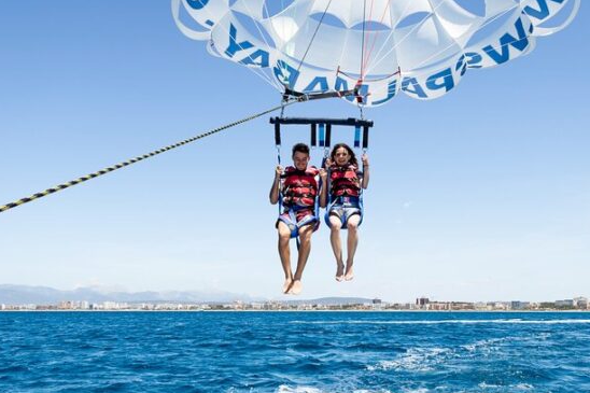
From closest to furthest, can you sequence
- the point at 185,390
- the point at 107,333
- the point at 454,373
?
the point at 185,390 < the point at 454,373 < the point at 107,333

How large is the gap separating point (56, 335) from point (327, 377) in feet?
125

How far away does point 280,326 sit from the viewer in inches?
2714

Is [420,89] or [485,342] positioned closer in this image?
[420,89]

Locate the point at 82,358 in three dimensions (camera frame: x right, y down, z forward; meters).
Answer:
(-10.60, 8.06, 29.11)

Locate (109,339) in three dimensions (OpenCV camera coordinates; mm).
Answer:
(-13901, 10721, 43680)

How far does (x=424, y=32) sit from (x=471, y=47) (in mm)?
1064

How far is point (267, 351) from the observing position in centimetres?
3082

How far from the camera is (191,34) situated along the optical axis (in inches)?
449

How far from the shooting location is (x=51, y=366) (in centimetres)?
2494

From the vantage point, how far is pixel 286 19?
1244 centimetres

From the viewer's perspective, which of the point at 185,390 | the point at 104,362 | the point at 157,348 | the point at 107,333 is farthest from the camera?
the point at 107,333

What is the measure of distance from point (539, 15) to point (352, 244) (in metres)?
5.94

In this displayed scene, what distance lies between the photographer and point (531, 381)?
19.4 m

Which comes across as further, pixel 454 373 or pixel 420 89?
pixel 454 373

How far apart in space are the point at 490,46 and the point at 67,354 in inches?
1074

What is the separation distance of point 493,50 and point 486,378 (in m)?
12.8

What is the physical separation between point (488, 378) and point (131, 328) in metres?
50.4

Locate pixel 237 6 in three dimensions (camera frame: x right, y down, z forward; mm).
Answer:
(-1141, -3758, 11548)

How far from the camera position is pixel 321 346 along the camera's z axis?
3476 centimetres

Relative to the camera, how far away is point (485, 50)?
12.1m

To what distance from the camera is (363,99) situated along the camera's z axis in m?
12.2
